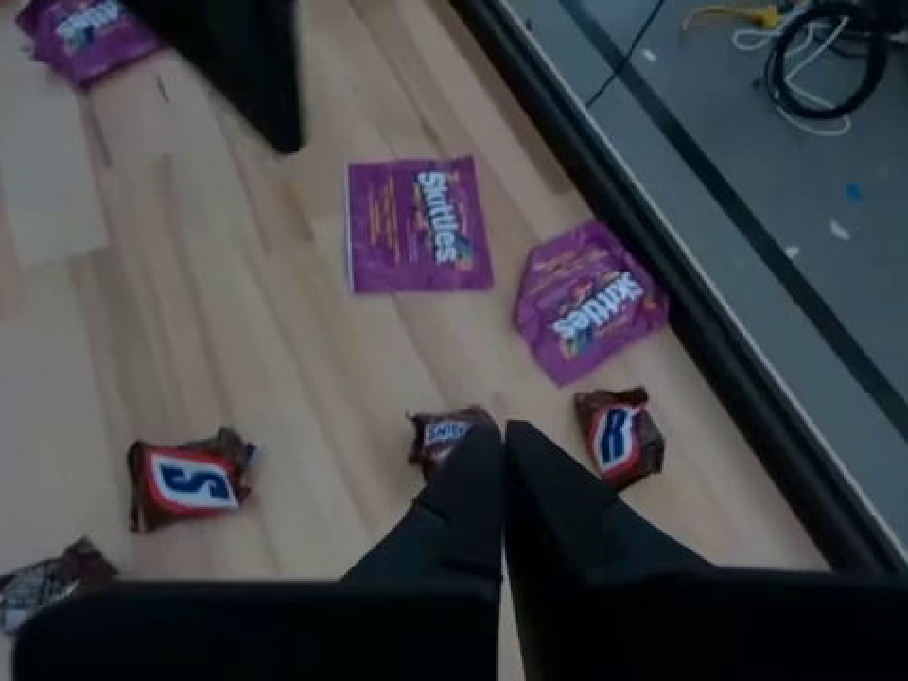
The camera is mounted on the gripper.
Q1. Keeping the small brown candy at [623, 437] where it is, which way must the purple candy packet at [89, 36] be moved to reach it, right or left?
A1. Right

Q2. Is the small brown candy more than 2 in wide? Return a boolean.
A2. False

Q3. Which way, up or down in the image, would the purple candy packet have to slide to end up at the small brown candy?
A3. Down

